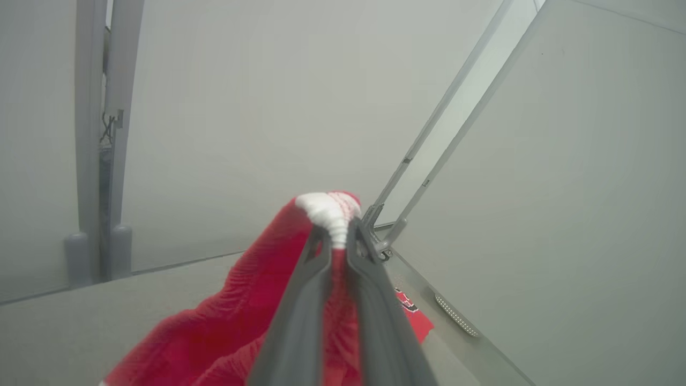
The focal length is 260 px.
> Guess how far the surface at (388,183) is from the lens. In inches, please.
The camera is 44.5 inches from the surface at (388,183).
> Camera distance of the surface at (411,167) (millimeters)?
Depth: 1105 millimeters.
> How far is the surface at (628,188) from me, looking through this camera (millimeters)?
About 612 millimeters.
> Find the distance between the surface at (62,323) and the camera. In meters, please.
Depth: 0.263 meters.
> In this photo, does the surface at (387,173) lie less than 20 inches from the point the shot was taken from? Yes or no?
no
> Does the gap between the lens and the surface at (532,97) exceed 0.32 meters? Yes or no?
yes
